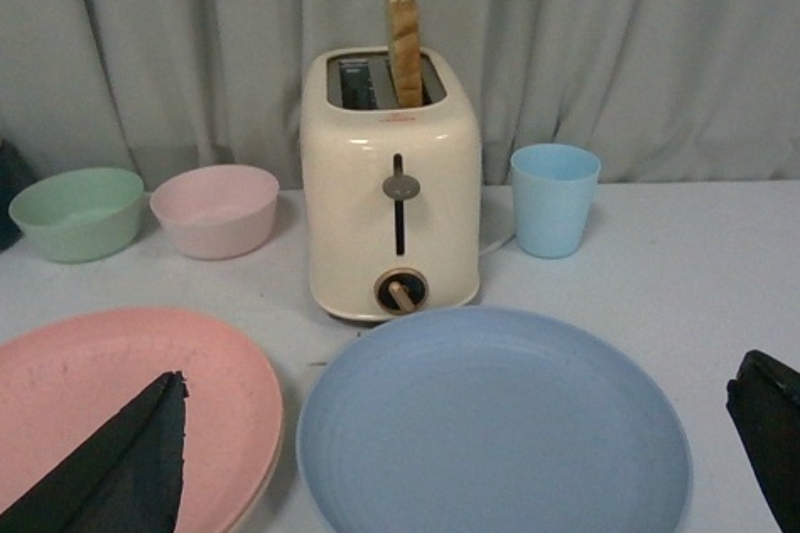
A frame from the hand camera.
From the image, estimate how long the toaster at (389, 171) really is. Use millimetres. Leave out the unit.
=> 197
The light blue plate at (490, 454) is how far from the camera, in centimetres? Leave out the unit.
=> 41.1
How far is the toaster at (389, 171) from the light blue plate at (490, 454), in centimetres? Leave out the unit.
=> 19.2
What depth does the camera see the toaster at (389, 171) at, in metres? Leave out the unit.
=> 0.452
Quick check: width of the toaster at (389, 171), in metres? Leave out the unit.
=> 0.126
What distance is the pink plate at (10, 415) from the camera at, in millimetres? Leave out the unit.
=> 435
